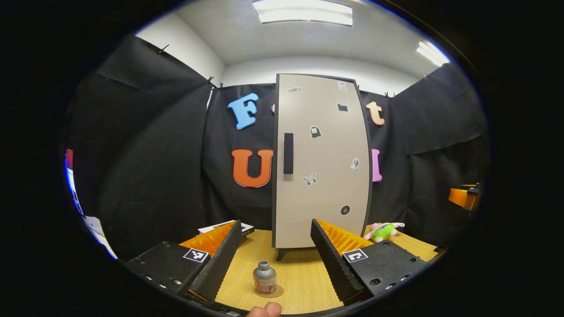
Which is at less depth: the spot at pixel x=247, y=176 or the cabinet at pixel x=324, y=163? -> the cabinet at pixel x=324, y=163
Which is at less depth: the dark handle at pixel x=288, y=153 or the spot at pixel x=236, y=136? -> the dark handle at pixel x=288, y=153
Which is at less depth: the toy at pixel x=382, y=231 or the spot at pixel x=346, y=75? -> the toy at pixel x=382, y=231
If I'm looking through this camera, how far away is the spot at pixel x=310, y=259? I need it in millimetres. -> 473 mm
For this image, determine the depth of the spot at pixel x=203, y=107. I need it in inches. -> 36.5 in
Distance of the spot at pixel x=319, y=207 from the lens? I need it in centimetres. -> 46.0 cm
